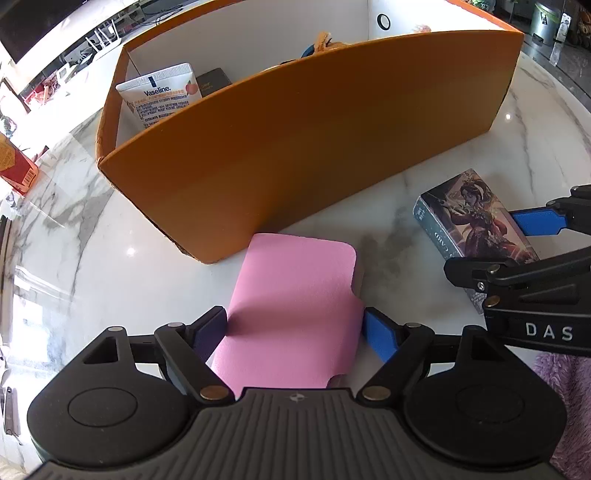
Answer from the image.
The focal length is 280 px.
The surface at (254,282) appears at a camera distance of 5.5 in.
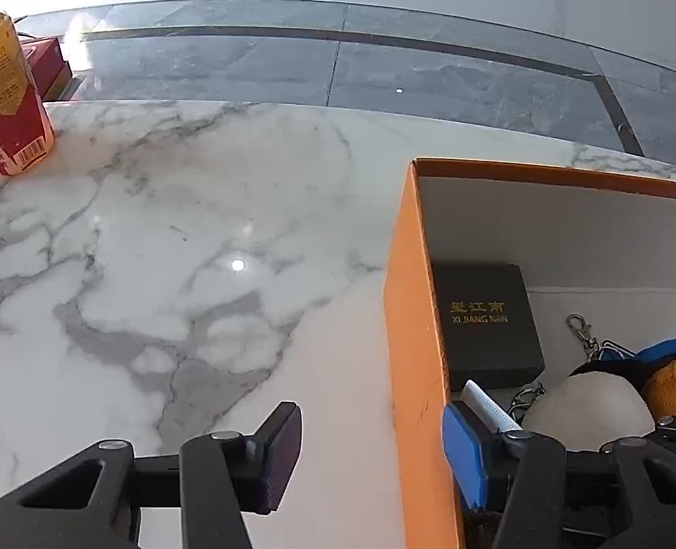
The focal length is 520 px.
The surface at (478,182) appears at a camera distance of 10.1 in.
